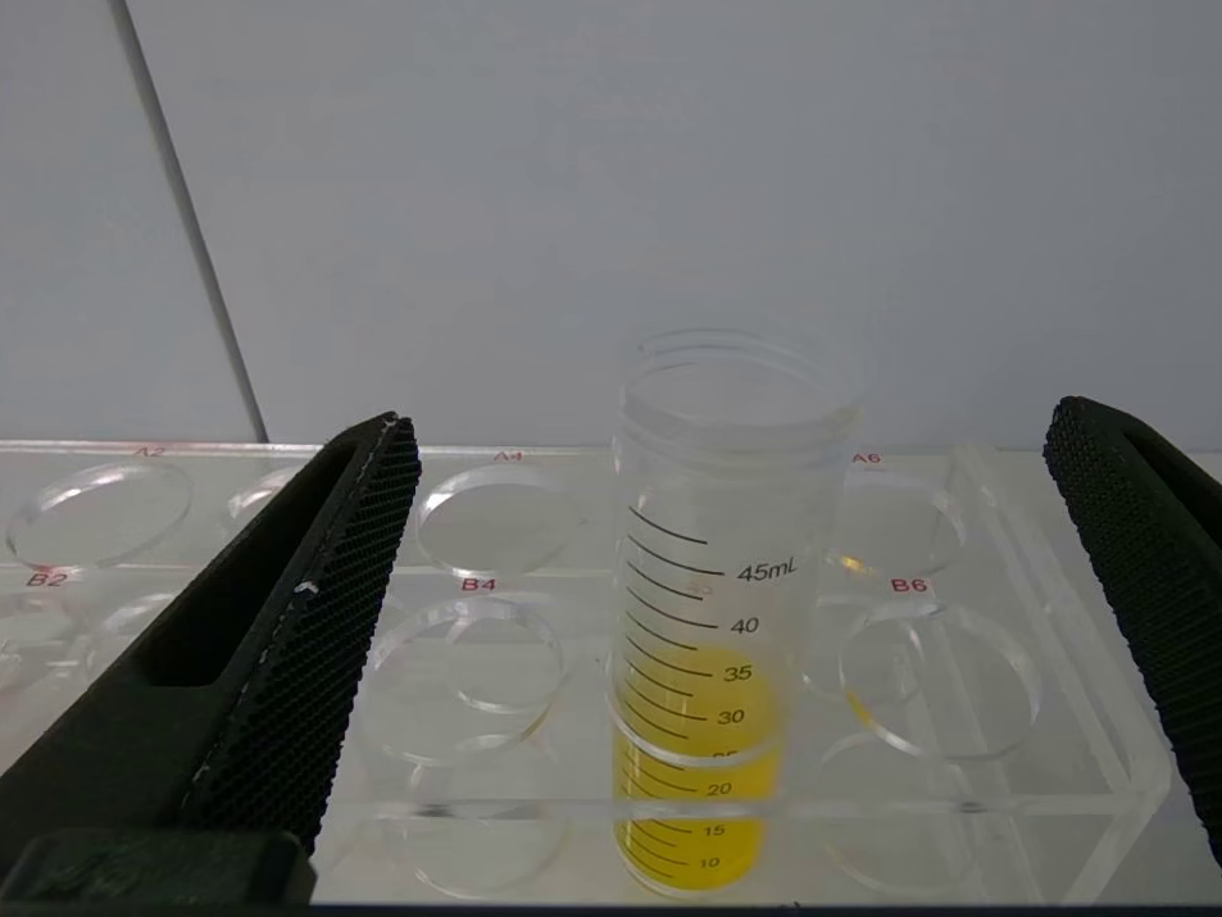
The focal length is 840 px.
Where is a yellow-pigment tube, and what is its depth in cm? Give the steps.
Pixel: (713, 609)
Edge pixels: (618, 594), (807, 637)
Size in the image = sqrt((807 - 618)**2 + (637 - 594)**2) = 194 px
Actual size ~ 2.6 cm
Distance from the camera = focal length * actual size / size in the image = 840 * 2.6 / 194 = 11.3 cm
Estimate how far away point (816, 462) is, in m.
0.255
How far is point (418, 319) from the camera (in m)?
0.264
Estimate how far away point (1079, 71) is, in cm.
22.4
